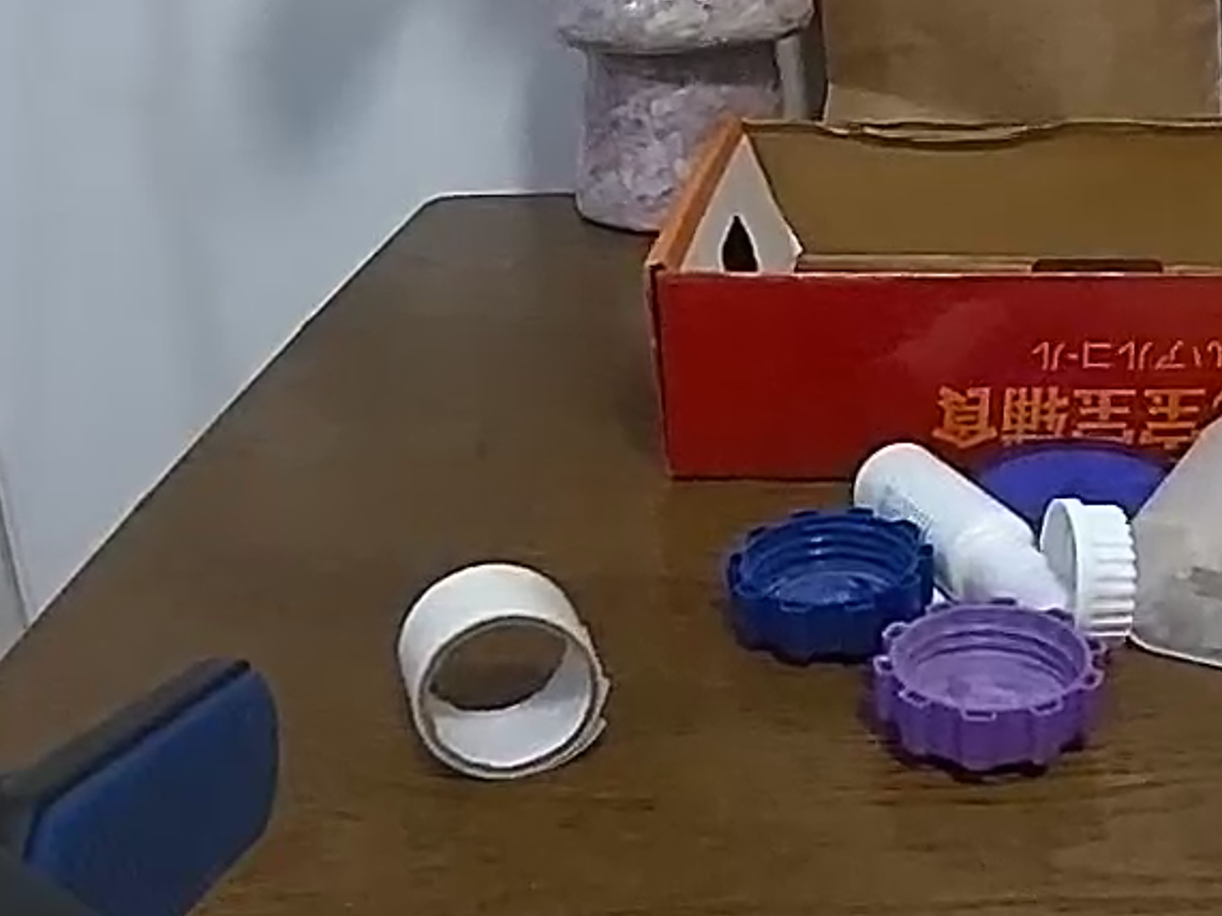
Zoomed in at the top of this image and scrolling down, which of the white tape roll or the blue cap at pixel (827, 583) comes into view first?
the blue cap
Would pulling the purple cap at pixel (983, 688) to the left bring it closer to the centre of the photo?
yes
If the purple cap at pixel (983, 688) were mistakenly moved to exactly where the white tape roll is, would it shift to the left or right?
left
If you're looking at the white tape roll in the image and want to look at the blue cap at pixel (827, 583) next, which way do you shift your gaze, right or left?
right
